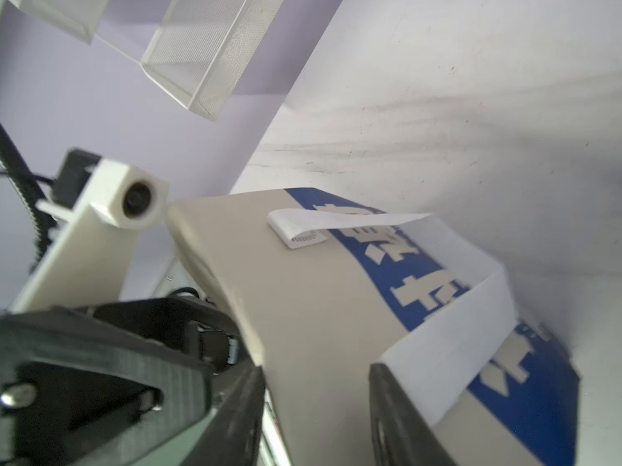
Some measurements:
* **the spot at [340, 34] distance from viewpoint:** 498mm
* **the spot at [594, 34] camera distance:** 265mm
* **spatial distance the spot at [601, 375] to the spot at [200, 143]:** 635mm
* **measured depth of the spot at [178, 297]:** 185mm
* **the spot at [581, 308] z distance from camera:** 235mm
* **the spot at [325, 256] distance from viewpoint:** 159mm
